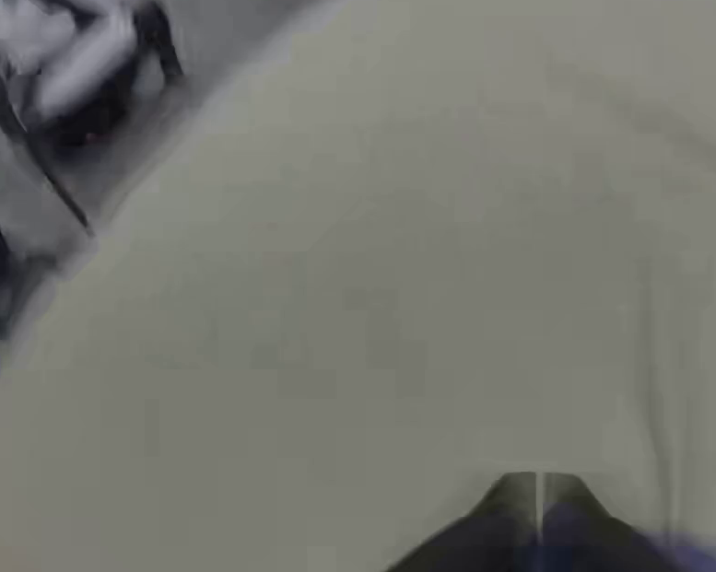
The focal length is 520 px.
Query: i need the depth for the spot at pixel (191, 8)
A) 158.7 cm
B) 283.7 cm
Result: B
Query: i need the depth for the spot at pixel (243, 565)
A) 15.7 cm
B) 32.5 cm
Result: B
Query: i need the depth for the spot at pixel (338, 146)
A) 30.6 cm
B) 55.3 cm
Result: B
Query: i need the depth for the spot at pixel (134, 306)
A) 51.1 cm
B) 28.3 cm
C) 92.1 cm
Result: A
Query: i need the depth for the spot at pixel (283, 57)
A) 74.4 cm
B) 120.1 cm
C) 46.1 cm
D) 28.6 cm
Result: A
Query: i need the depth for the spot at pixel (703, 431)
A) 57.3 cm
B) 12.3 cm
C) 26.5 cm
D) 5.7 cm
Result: C
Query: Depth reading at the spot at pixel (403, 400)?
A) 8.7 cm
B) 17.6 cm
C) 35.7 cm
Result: C
